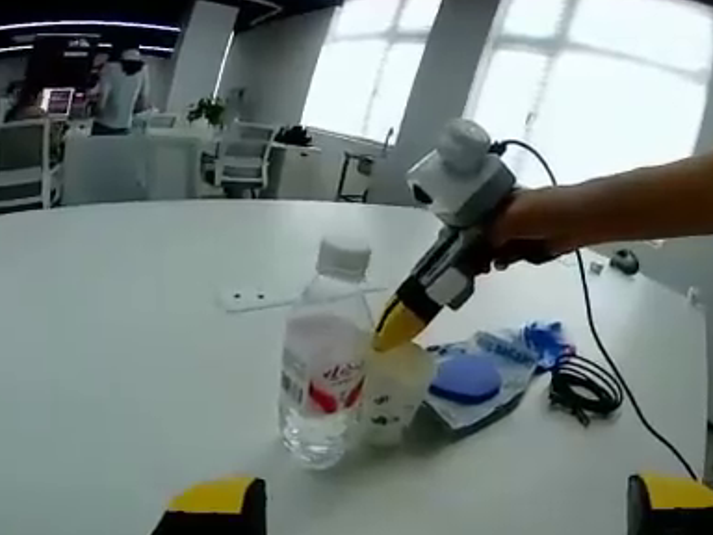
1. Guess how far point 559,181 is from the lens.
2.34 metres
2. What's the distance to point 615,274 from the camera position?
1.35 metres
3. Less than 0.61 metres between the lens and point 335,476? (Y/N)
Y
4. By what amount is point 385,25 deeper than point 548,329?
3.02 metres
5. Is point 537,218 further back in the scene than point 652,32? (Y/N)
N
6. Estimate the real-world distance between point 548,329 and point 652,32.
2.62 metres
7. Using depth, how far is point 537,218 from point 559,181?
2.45 metres
